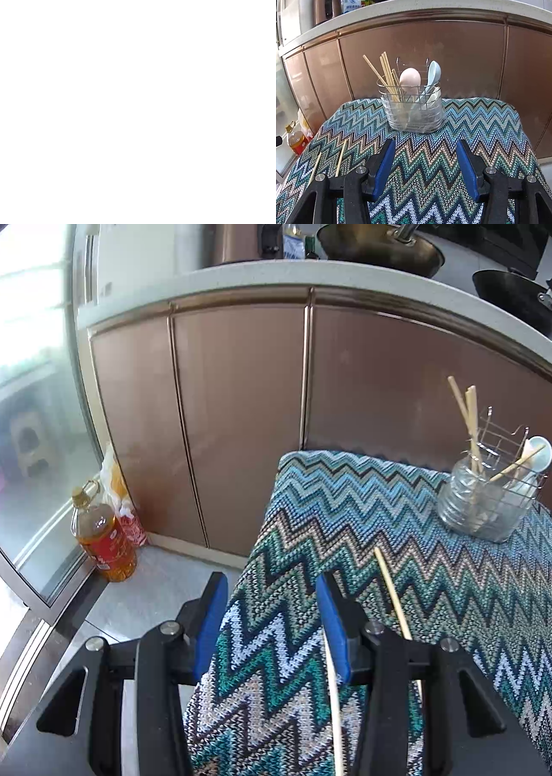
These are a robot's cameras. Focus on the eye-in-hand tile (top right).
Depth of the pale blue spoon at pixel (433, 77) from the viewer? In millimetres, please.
approximately 292 millimetres
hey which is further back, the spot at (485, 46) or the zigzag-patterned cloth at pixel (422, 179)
the spot at (485, 46)
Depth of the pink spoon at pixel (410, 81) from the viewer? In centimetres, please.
approximately 28.7 centimetres
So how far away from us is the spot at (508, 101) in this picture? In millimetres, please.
approximately 440 millimetres
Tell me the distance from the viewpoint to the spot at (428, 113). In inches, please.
approximately 12.6 inches
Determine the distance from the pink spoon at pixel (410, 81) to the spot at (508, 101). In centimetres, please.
approximately 38.3 centimetres
